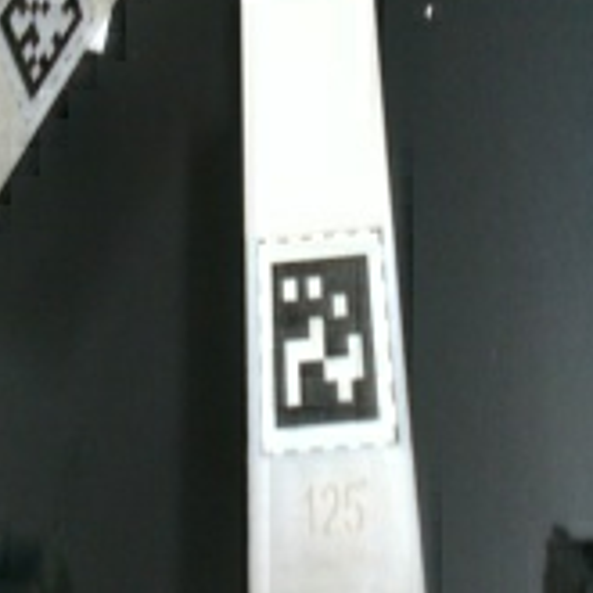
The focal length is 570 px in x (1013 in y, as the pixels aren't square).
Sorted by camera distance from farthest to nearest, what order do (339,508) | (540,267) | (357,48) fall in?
(540,267), (357,48), (339,508)

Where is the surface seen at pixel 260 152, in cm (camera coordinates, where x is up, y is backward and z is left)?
(1.7, -11.8, 0.7)

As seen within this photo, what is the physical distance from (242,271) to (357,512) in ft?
0.186

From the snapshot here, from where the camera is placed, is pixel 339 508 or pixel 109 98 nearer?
pixel 339 508

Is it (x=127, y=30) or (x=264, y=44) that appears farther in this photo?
(x=127, y=30)

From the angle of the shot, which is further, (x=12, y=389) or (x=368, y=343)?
(x=12, y=389)

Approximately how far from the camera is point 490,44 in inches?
6.36

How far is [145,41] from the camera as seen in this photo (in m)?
0.161

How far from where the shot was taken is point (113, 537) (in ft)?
0.418

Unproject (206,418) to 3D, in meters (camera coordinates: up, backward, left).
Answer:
(-0.016, -0.134, 0.021)

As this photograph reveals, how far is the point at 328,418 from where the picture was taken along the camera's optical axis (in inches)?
4.05

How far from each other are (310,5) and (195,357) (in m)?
0.054

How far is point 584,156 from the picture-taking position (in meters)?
0.153

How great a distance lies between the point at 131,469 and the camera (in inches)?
5.16

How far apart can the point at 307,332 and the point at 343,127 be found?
2.8 centimetres

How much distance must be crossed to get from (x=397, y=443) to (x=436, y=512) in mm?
34

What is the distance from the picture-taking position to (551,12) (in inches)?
6.48

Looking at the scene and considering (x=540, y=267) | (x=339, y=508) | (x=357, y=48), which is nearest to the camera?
(x=339, y=508)

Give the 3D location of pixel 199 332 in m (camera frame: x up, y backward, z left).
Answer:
(-0.005, -0.140, 0.024)

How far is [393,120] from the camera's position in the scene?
0.509ft

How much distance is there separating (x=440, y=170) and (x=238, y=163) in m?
0.053

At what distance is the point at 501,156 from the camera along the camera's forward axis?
0.502 feet
